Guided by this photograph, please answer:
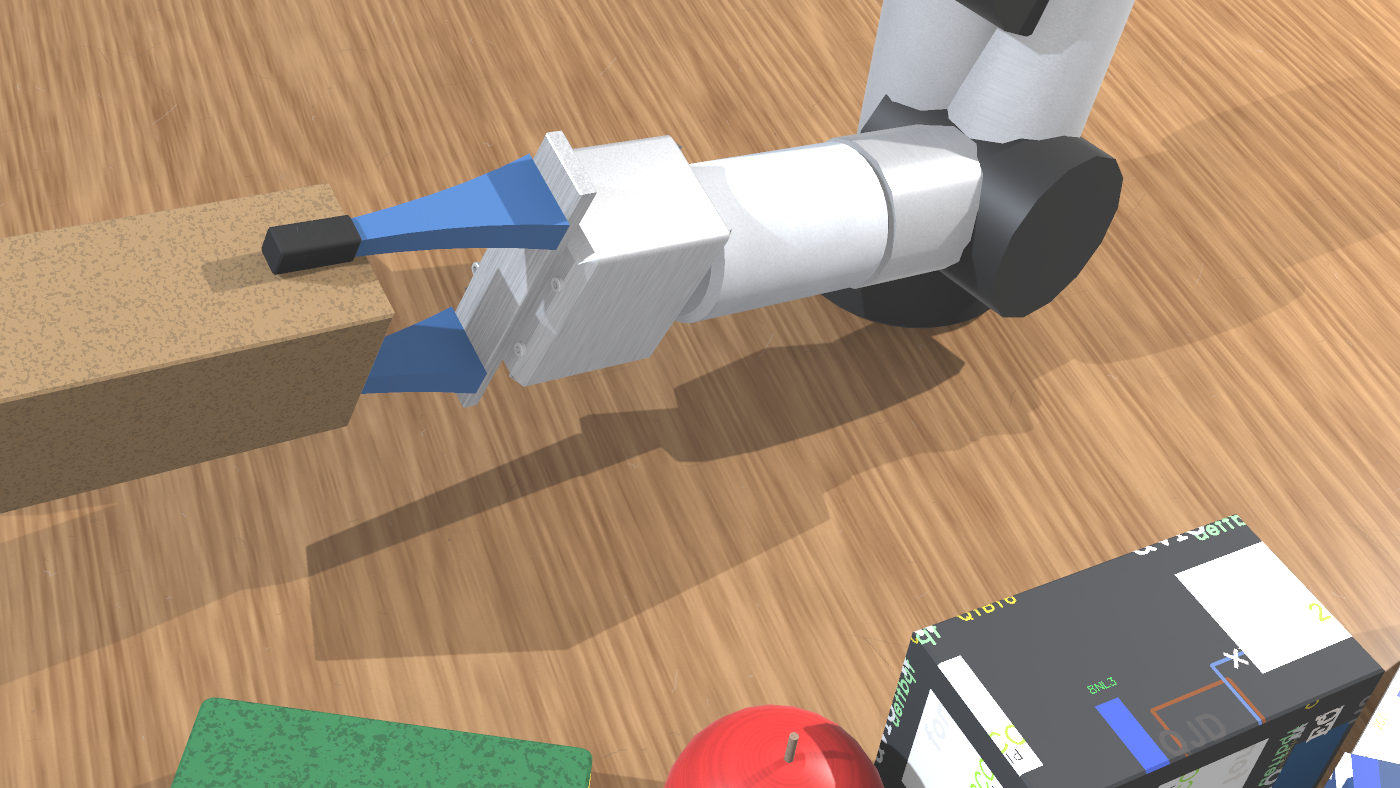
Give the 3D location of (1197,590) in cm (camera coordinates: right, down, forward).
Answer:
(14.1, 5.6, 50.8)

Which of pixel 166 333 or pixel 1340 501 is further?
pixel 1340 501

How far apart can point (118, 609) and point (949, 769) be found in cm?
26.3

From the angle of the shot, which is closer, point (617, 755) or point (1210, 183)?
point (617, 755)

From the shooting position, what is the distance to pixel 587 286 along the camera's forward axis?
53.1cm

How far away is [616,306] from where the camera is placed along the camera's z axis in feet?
1.811

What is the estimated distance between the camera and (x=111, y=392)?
446 millimetres

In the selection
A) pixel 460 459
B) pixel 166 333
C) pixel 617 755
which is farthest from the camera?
pixel 460 459

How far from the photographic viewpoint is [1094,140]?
810 mm

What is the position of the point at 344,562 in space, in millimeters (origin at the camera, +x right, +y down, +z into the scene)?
(-116, 55, 584)

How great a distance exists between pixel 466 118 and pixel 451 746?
349mm

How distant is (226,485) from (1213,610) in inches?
12.64

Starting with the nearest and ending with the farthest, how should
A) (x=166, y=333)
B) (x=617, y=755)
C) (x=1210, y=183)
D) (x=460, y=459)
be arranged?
(x=166, y=333) < (x=617, y=755) < (x=460, y=459) < (x=1210, y=183)

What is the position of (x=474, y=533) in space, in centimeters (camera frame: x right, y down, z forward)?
(-7.5, 4.7, 59.9)

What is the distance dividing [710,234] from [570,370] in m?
0.068

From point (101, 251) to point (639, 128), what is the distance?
35.3cm

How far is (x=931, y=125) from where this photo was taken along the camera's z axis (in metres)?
0.646

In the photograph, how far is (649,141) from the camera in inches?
21.97

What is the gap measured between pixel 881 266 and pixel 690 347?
0.305 feet

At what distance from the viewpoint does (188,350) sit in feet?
1.486

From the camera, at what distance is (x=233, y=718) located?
1.639ft

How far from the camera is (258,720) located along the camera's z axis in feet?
1.641

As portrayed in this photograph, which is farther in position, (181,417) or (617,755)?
(617,755)
